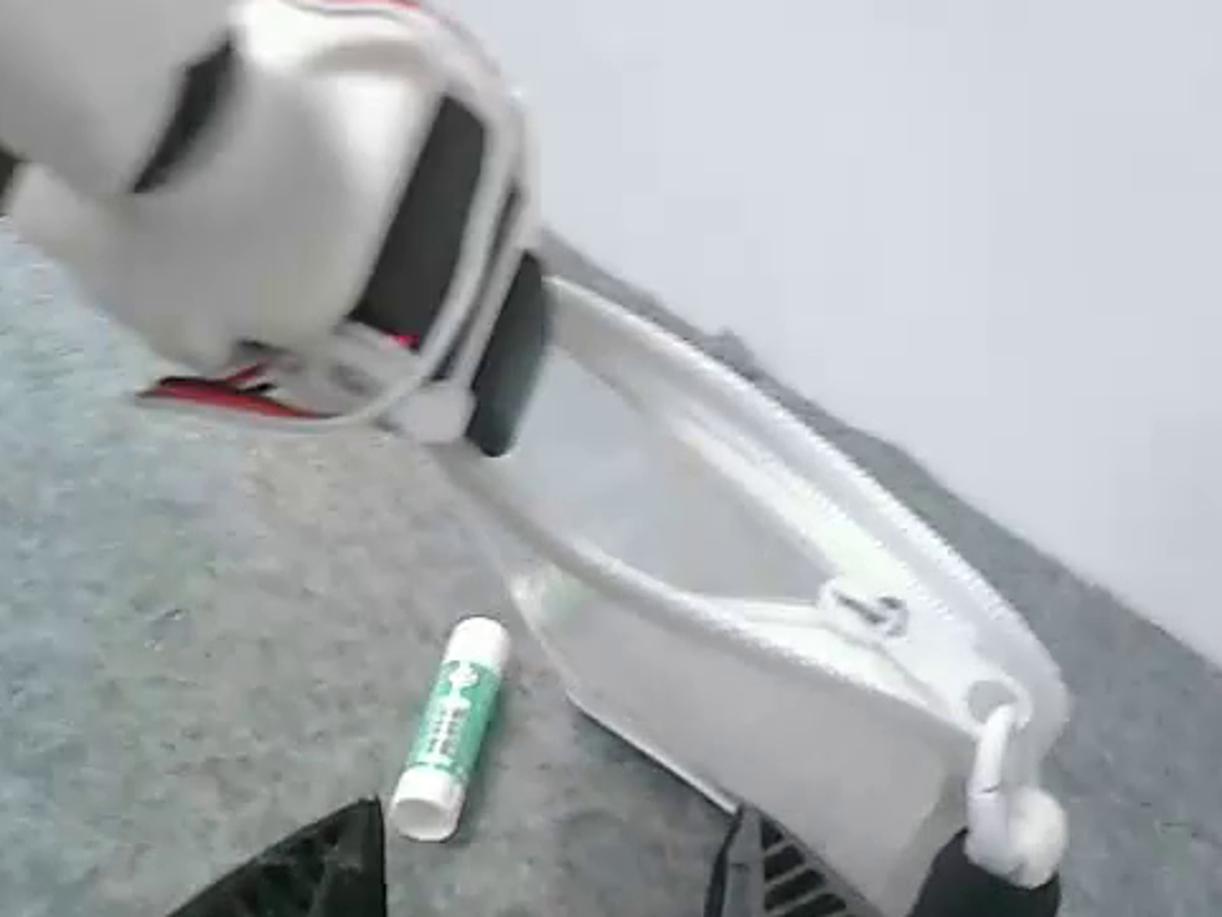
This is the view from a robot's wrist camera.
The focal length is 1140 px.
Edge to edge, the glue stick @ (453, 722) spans 2.2 cm.
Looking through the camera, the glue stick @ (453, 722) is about 36.5 cm away.
